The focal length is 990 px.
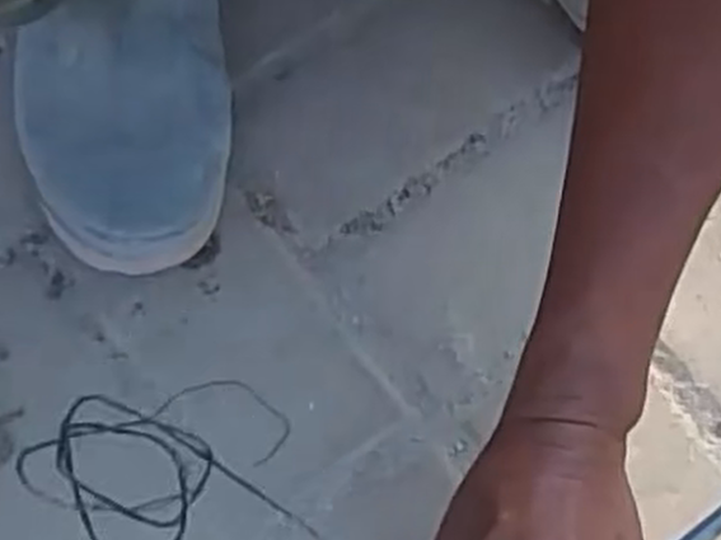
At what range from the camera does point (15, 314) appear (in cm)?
53.3

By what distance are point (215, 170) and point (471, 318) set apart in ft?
0.499

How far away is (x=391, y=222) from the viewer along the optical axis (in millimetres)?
538

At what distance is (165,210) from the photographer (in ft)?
1.634

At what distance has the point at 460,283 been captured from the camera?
525 millimetres

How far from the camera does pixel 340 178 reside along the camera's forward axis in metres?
0.547

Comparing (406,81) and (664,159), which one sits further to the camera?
(406,81)

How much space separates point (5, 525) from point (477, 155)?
301 millimetres

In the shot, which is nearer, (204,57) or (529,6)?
(204,57)

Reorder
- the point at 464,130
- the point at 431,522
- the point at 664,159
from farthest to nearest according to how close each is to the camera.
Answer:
the point at 464,130 > the point at 431,522 > the point at 664,159

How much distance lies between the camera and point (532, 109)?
555 mm

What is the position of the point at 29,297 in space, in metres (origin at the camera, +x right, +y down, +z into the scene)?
(-0.169, 0.013, 0.535)

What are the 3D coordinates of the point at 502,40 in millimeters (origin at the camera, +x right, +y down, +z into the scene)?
(84, -136, 570)

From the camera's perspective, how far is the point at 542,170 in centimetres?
54.4

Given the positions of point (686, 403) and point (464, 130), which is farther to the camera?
point (464, 130)

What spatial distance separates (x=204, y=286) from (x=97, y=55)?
130mm

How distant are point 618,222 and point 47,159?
0.299m

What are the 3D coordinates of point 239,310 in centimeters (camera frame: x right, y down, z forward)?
(-6.1, 2.1, 52.6)

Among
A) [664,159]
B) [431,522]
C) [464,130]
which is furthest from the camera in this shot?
[464,130]

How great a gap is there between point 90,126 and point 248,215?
9.2 centimetres

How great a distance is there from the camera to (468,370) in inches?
20.10

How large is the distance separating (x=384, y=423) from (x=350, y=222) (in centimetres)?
11.0

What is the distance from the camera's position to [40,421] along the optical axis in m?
0.512
